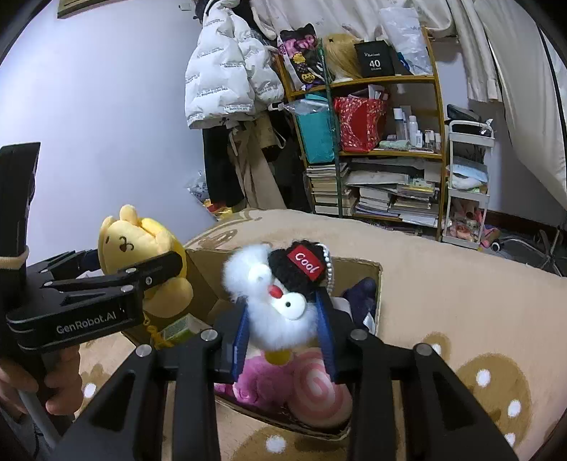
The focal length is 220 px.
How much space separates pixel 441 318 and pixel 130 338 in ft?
1.189

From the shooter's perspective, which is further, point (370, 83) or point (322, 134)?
point (322, 134)

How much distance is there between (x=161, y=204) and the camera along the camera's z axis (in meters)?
1.136

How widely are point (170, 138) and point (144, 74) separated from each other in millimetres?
465

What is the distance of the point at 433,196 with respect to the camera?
813 millimetres

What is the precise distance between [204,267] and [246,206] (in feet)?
3.196

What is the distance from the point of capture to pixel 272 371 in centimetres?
13.5

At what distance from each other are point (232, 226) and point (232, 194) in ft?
2.039

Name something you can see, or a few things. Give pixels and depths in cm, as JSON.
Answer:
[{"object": "white fluffy plush", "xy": [280, 306], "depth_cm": 10.1}, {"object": "black knitted cap", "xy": [301, 267], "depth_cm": 10.8}]

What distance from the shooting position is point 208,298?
0.313m

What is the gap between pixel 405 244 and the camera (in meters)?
0.348

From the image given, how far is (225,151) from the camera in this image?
1.047 meters

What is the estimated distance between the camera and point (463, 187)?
645mm

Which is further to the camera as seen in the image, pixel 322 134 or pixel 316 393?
pixel 322 134

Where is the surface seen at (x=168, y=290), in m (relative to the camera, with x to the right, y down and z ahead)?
(-0.083, 0.043, 0.140)

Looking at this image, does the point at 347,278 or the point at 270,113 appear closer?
the point at 347,278

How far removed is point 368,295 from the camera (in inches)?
5.90

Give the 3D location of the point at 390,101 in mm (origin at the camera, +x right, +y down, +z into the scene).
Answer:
(497, -608, 821)
